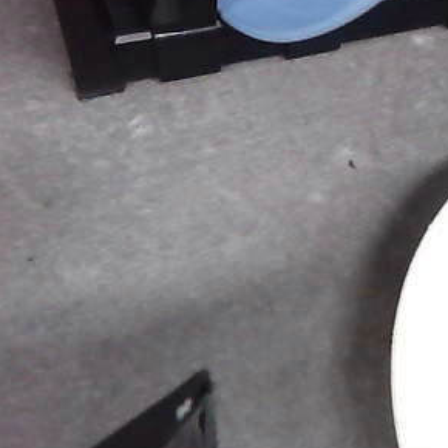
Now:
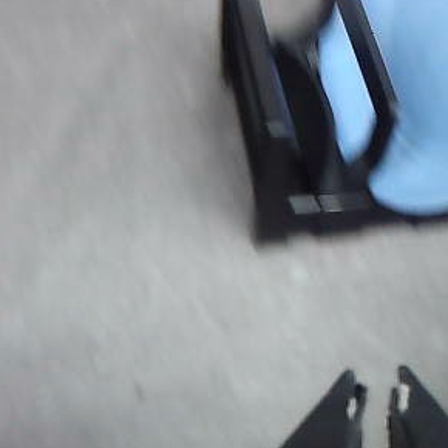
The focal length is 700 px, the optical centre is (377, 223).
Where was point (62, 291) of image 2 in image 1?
out of view
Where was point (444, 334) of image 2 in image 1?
[325, 188]
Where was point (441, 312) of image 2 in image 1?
[321, 161]
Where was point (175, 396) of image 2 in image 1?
out of view
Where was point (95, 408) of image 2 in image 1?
out of view
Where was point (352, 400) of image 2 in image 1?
on the gripper
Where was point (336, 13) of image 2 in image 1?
out of view
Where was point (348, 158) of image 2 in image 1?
out of view
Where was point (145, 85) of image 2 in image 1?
out of view
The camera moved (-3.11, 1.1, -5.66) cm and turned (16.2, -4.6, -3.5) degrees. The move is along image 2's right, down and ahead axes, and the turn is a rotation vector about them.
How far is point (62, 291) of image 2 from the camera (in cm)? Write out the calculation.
Match in image 1: out of view, so can't triangulate
Depth ≈ 29.9 cm
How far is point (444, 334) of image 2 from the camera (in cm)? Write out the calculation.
Match in image 1: (325, 188)
Lens distortion: small
Without the rotation = (325, 188) rotated by (-16.2, 4.6, 3.5) degrees = (377, 387)
Shift in x = 377 − 444 = -67 px
Pixels from centre = 377 − 377 = 0 px
Depth = (focal length × move right − pixels from centre × move ahead) / shift = (700 × (-3.11) − 0 × (-5.66)) / (-67) = (-2177 − 0) / (-67) = -2177 / (-67) = 32.5 cm
